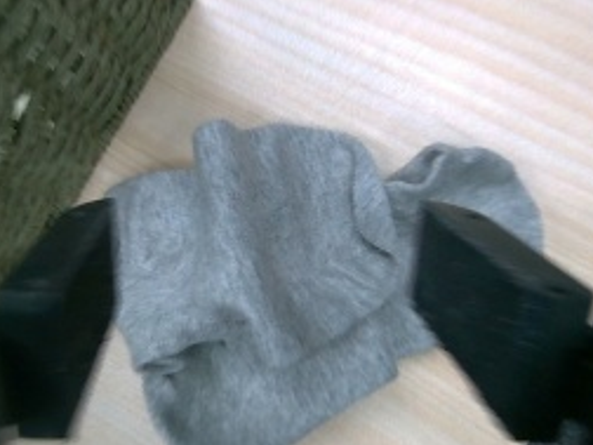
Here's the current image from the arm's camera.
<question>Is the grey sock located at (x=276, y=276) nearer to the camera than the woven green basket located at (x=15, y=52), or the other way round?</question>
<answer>woven green basket</answer>
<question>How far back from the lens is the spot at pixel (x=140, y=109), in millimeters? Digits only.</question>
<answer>198</answer>
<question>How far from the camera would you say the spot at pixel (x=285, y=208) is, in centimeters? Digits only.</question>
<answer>19.1</answer>
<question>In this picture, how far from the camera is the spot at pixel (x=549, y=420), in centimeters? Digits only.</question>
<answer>7.8</answer>
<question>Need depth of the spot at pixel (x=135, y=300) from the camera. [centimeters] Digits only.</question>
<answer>18.8</answer>
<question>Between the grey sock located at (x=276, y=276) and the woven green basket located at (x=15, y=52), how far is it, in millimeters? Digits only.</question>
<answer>112</answer>
